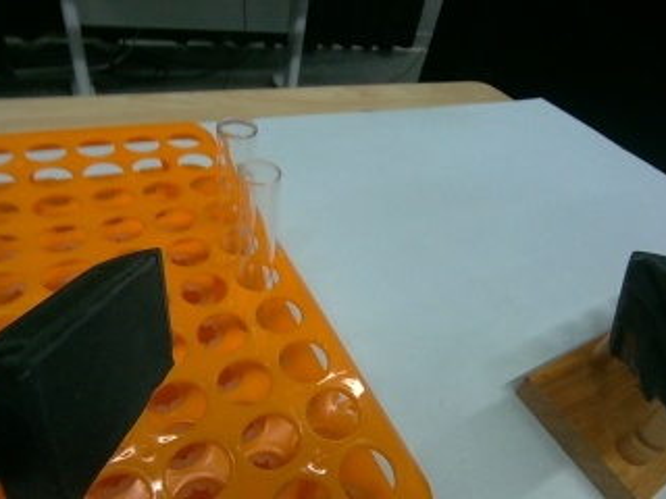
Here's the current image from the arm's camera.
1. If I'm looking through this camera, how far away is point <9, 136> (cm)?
Roughly 22.9 centimetres.
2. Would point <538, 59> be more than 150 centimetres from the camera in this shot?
No.
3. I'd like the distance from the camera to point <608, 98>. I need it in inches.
Roughly 39.6 inches.
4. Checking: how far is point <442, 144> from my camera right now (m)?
Roughly 0.427 metres.
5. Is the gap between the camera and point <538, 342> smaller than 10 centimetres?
No.
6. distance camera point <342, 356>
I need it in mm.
Roughly 169 millimetres.
